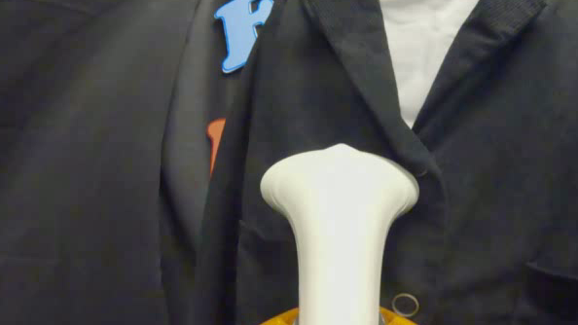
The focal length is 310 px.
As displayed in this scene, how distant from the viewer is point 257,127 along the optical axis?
0.293 meters

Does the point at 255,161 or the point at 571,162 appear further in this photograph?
the point at 255,161

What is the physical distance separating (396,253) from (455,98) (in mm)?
146

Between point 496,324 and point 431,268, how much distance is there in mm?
76

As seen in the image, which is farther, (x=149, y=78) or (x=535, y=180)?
(x=149, y=78)

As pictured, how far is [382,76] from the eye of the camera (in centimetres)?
23.7

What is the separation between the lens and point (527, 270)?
0.161 m

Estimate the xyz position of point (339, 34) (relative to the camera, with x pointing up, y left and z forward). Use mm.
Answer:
(137, -41, 265)

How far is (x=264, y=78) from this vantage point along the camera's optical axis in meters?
0.303

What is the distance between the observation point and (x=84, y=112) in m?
0.607

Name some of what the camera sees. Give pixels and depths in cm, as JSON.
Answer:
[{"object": "hanging jacket", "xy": [490, 200], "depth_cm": 19.1}, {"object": "patch pocket", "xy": [568, 306], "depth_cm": 13.4}, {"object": "small round button", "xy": [406, 305], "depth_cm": 18.9}]

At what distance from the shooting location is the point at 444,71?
0.224 metres

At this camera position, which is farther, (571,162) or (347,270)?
(571,162)

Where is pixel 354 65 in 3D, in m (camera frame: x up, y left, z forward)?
(0.095, -0.053, 0.251)

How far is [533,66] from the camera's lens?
196 millimetres

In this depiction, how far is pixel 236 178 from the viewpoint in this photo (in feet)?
0.988

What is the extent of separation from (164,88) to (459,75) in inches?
30.49

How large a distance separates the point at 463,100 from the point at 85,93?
29.57 inches
